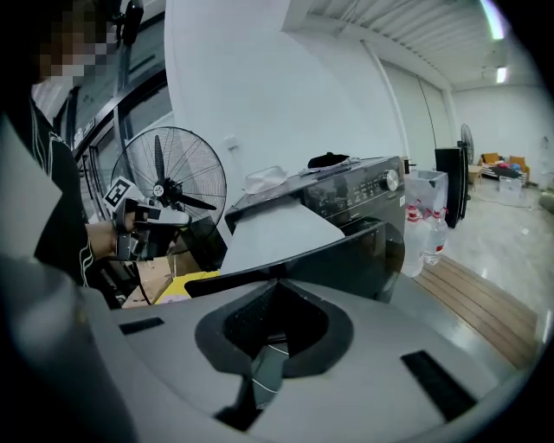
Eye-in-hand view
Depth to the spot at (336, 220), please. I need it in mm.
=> 328
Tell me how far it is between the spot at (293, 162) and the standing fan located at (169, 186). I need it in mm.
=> 911
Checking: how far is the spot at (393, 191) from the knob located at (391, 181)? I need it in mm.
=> 47
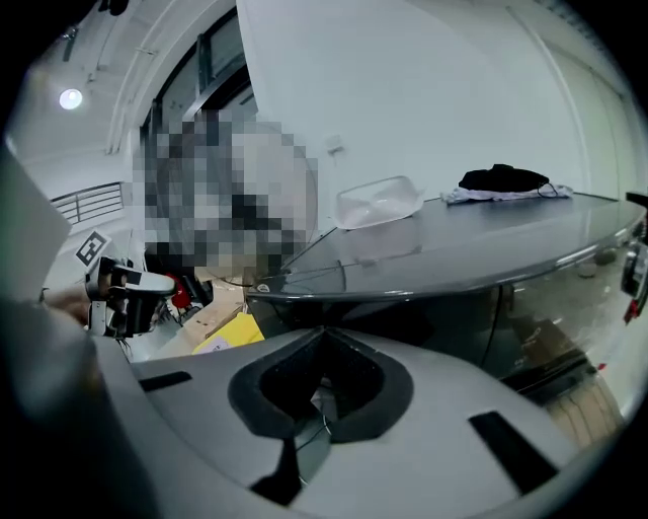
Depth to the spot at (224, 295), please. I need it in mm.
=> 1099
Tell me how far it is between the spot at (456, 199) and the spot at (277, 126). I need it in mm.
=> 1011
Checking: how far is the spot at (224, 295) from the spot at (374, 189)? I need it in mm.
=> 1324
